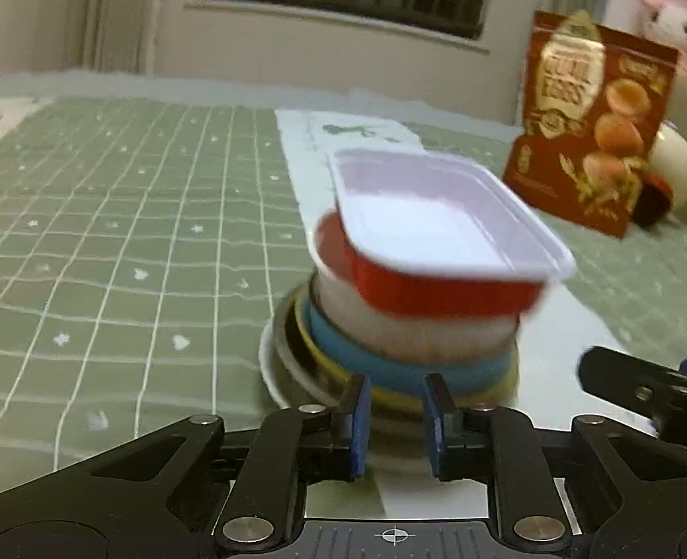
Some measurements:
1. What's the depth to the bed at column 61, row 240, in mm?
460 millimeters
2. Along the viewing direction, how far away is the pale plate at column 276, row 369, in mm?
315 millimeters
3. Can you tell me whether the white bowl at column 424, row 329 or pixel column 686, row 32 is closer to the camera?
the white bowl at column 424, row 329
